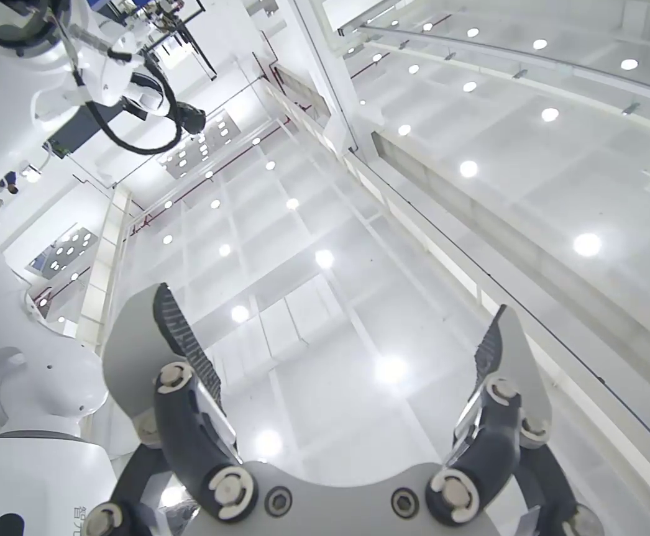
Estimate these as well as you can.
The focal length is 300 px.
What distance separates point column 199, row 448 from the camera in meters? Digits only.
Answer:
0.07
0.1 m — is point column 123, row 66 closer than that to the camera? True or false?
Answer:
False.
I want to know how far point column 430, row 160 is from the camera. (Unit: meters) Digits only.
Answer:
5.71
